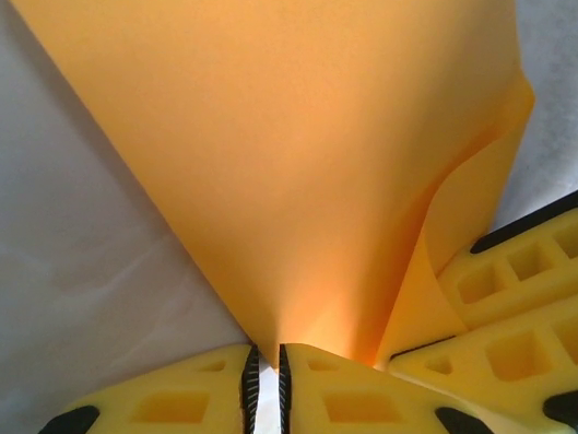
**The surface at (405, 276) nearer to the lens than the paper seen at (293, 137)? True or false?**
False.

